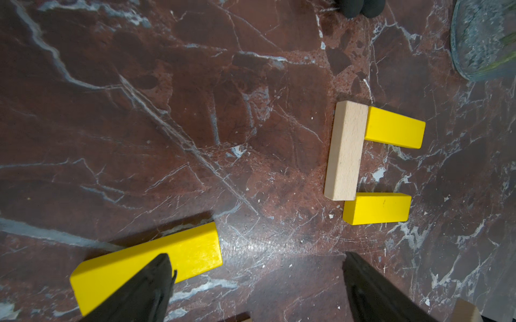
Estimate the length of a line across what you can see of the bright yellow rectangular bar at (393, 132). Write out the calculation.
True span ~ 3.1 cm
Endpoints: (392, 144), (397, 114)
Apparent span = sqrt((397 - 392)**2 + (144 - 114)**2) = 30 px
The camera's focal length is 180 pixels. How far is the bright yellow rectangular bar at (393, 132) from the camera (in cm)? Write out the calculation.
Depth = focal length * true span / apparent span = 180 * 3.1 / 30 = 18.6 cm
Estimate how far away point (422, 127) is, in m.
0.208
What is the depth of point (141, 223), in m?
0.133
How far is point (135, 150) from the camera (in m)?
0.126
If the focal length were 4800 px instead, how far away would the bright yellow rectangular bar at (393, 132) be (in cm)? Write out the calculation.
Depth = focal length * true span / apparent span = 4800 * 3.1 / 30 = 496.0 cm
